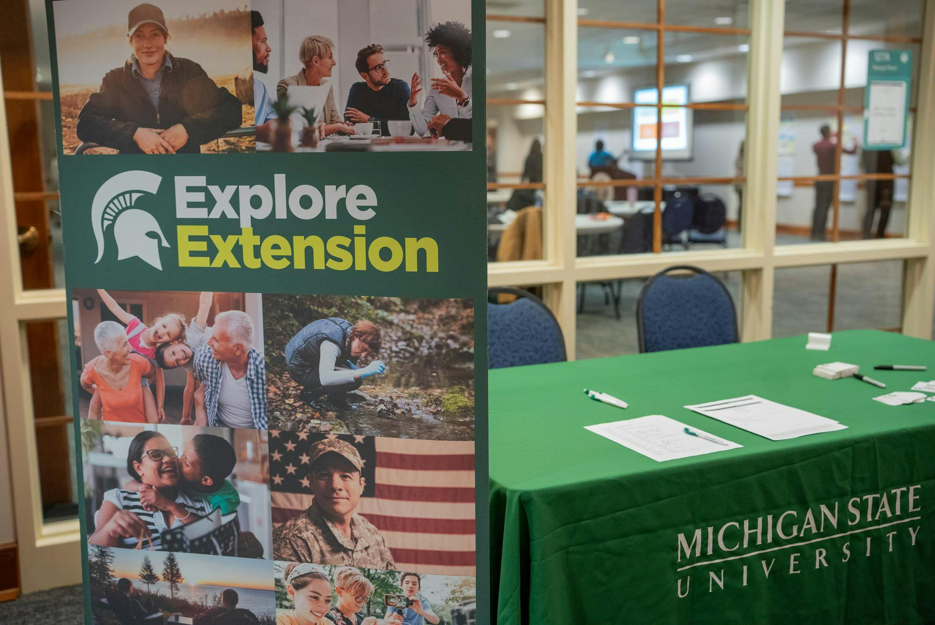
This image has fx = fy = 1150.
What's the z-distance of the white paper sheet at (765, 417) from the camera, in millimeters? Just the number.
2272
